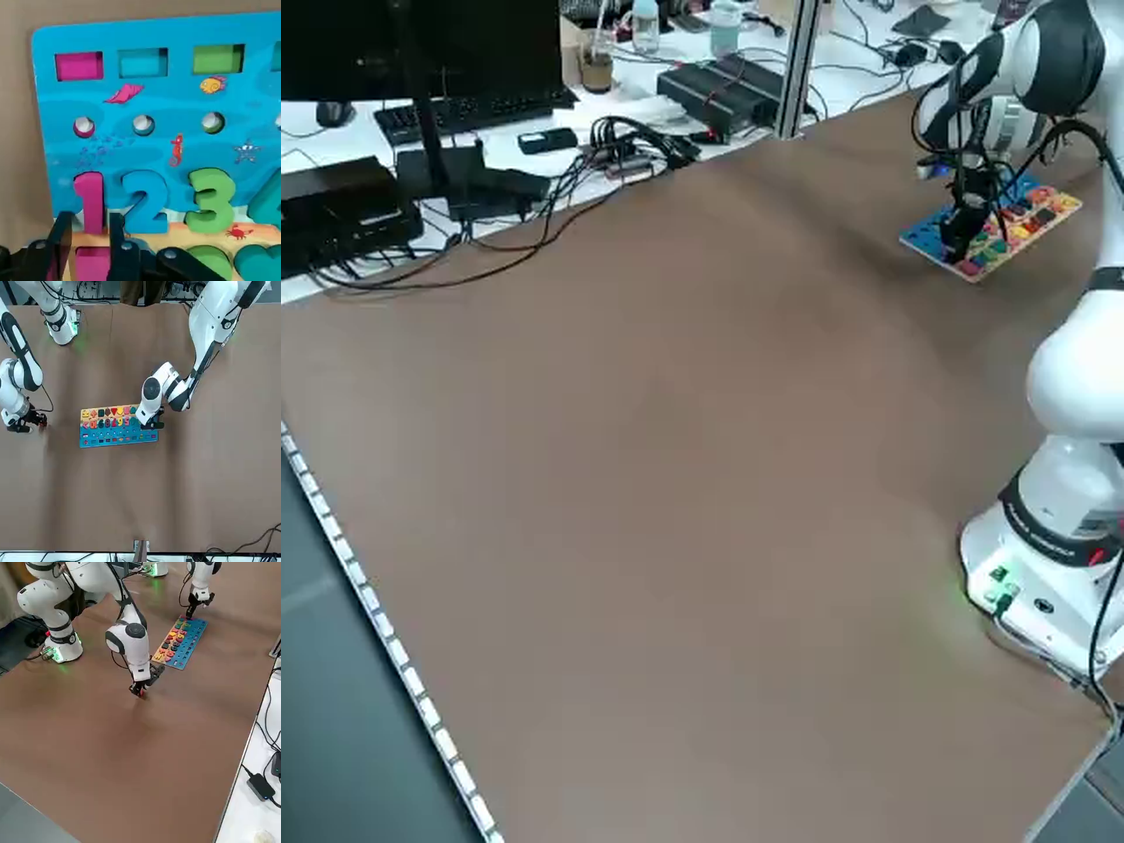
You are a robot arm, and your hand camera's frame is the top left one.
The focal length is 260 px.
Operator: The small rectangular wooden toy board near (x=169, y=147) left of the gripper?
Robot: no
